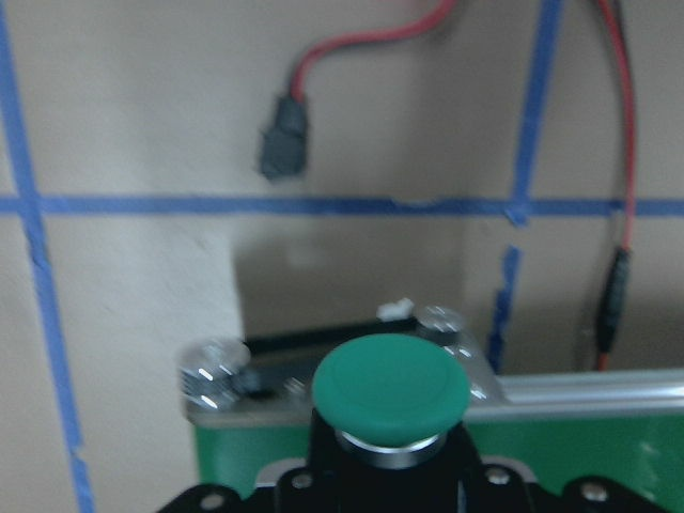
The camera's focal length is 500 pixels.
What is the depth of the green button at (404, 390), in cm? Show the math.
Physical size ≈ 3.9 cm
Edge pixels: (313, 390), (468, 390)
Size in the image = 468 - 313 = 155 px
Distance from the camera = focal length × physical size / size in the image = 500 × 3.9 / 155 = 12.6 cm
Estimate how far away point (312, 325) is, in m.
0.27
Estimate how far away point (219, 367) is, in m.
0.18
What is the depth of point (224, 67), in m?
0.22
